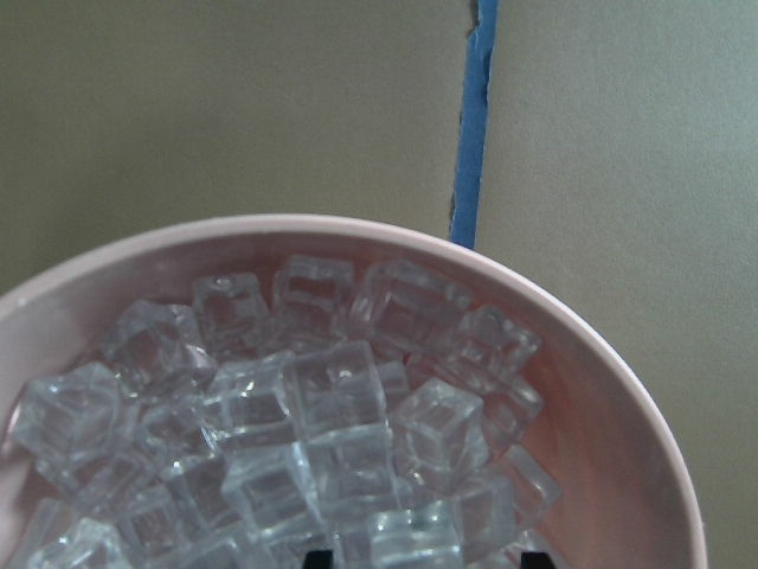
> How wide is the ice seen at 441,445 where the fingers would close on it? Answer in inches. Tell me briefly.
1 in wide.
